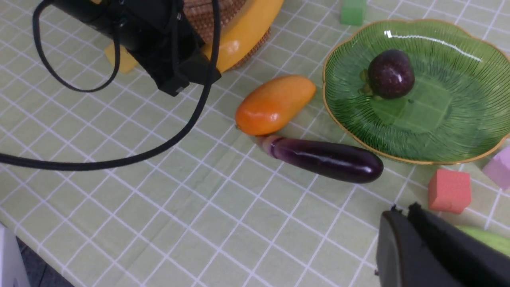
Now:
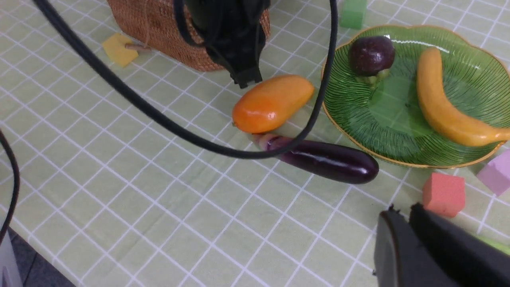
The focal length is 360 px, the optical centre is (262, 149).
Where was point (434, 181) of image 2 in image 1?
[439, 177]
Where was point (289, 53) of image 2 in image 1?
[290, 52]
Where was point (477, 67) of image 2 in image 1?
[480, 60]
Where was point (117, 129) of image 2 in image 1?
[122, 136]
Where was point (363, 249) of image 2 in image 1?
[370, 249]
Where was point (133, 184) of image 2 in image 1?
[139, 191]
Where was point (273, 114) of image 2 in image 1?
[276, 115]
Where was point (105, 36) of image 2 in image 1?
[107, 43]
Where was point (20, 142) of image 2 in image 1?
[27, 153]
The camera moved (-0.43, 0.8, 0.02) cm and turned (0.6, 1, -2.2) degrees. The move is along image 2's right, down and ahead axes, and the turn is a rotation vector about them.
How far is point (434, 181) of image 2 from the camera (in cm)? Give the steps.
Match in image 1: (439, 177)
Lens distortion: small
Corrected for the turn = (439, 177) rotated by (-0.6, -1, 2.2) degrees = (430, 187)
Parallax in y = 187 - 181 = 6 px, too small to triangulate
Depth ≈ 40.9 cm
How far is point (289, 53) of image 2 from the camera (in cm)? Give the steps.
Match in image 1: (290, 52)
Lens distortion: small
Corrected for the turn = (290, 52) rotated by (-0.6, -1, 2.2) degrees = (287, 57)
Parallax in y = 57 - 53 = 4 px, too small to triangulate
Depth ≈ 59.4 cm
